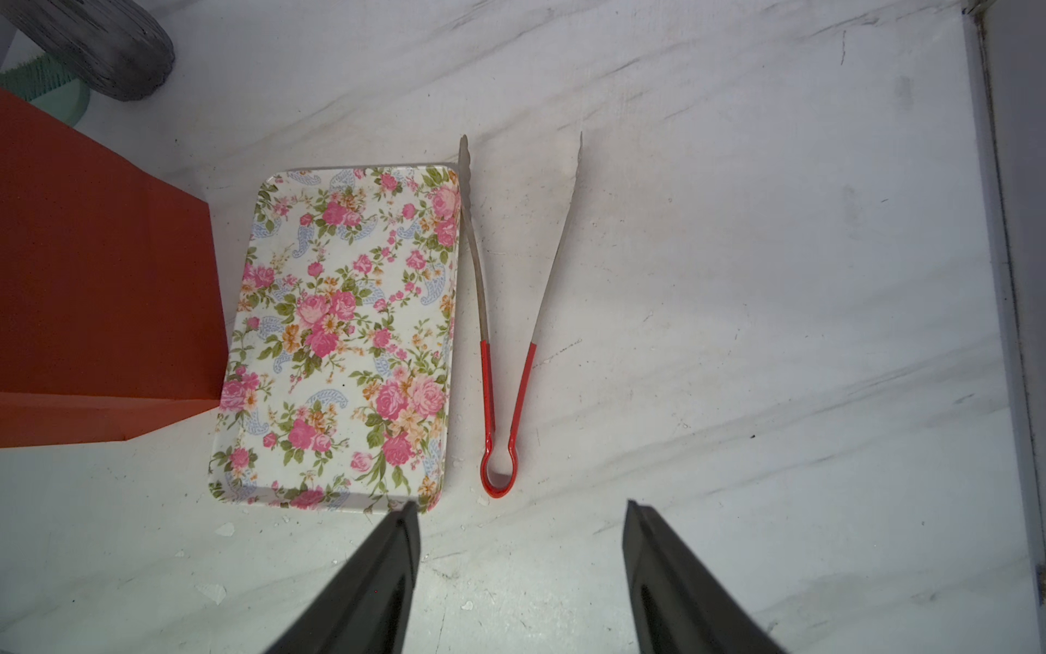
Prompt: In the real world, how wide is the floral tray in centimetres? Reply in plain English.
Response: The true width of the floral tray is 21.3 cm.

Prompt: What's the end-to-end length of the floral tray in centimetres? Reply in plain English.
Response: The physical length of the floral tray comes to roughly 30.0 cm.

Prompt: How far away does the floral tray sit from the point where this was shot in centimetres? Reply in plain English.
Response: The depth of the floral tray is 33.9 cm.

